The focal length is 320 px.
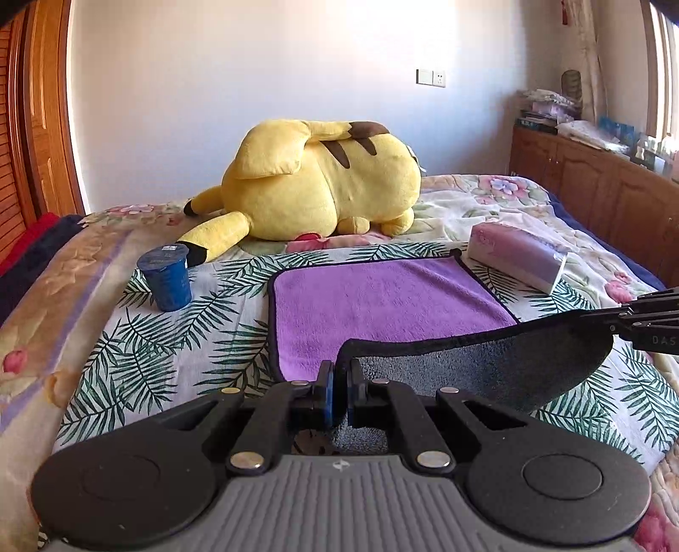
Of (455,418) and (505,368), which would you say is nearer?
(455,418)

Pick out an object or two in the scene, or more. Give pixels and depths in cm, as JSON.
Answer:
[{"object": "yellow plush toy", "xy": [314, 187], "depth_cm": 53.5}, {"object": "tissue pack", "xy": [520, 259], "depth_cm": 41.8}, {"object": "purple towel", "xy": [382, 306], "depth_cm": 36.8}, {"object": "blue cup", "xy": [166, 278], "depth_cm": 33.2}, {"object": "wooden cabinet", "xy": [594, 187], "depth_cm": 106.5}]

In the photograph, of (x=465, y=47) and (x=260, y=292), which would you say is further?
(x=465, y=47)

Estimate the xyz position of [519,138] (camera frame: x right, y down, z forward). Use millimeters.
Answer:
(1060, -935, 1514)

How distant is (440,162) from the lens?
5.281ft

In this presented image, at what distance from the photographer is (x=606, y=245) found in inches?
25.10

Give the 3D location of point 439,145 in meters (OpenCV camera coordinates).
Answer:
(0.532, -0.825, 1.553)

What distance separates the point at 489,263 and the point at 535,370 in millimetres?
300

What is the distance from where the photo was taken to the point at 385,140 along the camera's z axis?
1.858 ft

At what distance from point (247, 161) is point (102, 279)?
317 mm

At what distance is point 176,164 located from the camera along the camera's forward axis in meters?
1.352

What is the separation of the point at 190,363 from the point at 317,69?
149.5cm

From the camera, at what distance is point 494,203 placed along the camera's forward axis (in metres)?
0.804

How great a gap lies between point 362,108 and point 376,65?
251mm

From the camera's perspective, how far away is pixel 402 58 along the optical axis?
125.7 cm

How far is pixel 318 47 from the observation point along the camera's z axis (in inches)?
46.06

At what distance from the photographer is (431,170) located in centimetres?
163.3

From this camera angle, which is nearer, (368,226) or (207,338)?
(207,338)
